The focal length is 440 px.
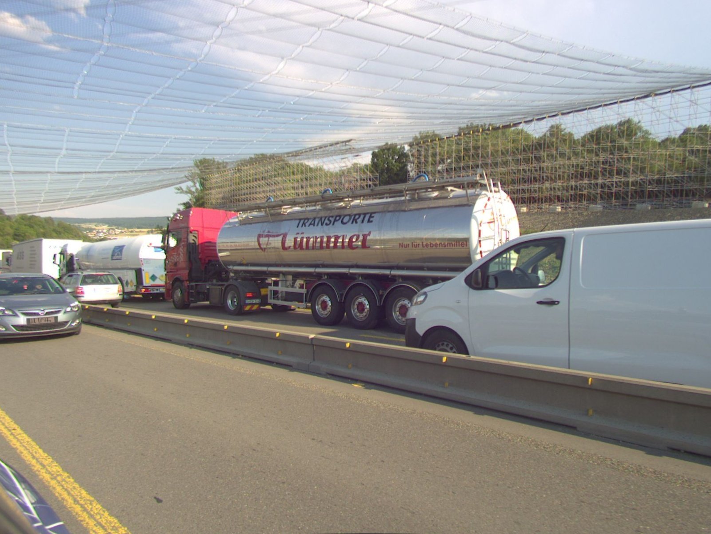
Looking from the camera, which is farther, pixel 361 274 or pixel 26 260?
pixel 26 260

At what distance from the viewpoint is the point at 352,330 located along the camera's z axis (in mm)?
10627

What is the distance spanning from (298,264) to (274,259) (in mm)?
901

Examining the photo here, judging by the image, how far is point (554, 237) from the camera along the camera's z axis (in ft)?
15.6

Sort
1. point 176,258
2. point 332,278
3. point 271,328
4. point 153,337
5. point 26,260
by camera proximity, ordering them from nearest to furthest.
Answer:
point 153,337, point 271,328, point 332,278, point 176,258, point 26,260

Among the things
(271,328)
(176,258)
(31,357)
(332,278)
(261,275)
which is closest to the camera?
(31,357)

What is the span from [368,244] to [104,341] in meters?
6.14

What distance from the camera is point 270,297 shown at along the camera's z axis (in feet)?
48.9

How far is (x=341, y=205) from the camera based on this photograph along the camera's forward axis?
1230cm

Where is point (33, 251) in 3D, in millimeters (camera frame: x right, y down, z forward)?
(-25449, -1214, 36001)

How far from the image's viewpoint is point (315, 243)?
1209cm

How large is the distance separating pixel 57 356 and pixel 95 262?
19.1 m

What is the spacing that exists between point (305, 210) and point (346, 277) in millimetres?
2557

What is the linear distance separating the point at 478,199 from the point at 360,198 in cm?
344

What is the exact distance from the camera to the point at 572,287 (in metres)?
4.50

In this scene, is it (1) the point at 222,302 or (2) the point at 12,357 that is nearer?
(2) the point at 12,357

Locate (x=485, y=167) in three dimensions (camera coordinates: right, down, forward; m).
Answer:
(2.60, -1.93, 8.78)

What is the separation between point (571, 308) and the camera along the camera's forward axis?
447 cm

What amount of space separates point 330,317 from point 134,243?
46.1 feet

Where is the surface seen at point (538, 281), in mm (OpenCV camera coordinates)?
(1994, 149, 4755)

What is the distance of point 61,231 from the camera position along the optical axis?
34404mm

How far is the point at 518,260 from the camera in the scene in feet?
16.4

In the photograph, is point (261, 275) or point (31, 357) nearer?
point (31, 357)
